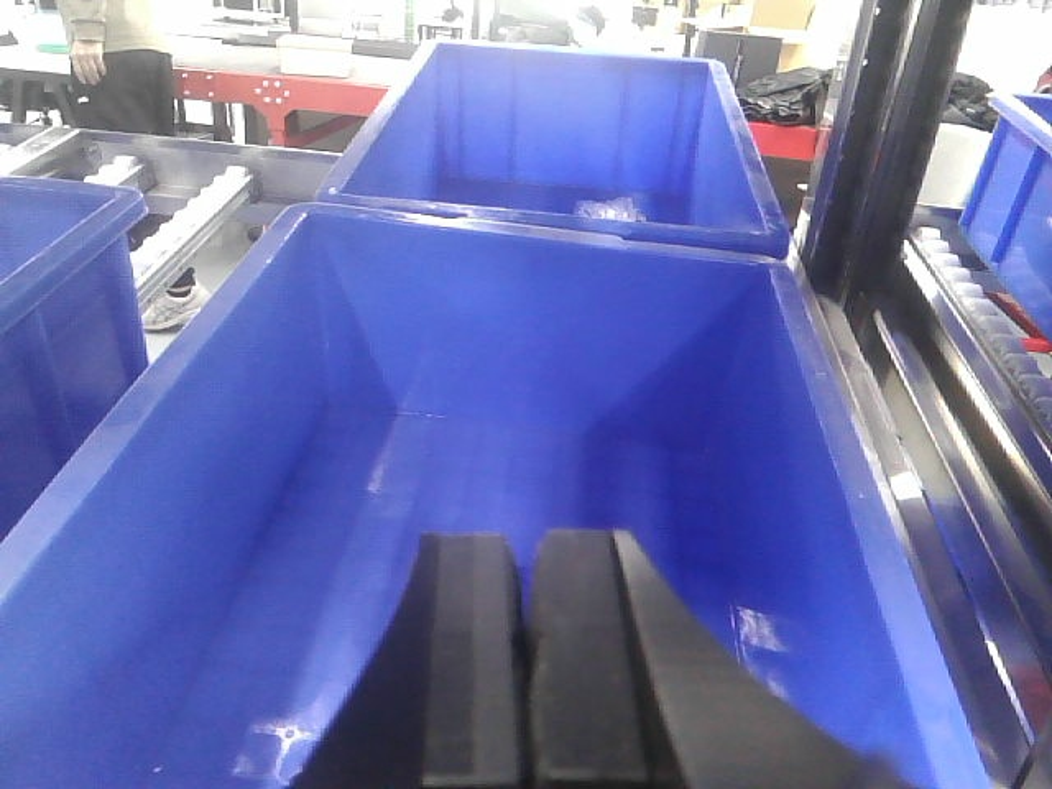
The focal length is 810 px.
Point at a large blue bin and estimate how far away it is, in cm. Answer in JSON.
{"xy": [561, 130], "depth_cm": 99.5}
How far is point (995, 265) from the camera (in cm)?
92.5
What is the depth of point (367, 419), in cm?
64.1
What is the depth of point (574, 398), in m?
0.628
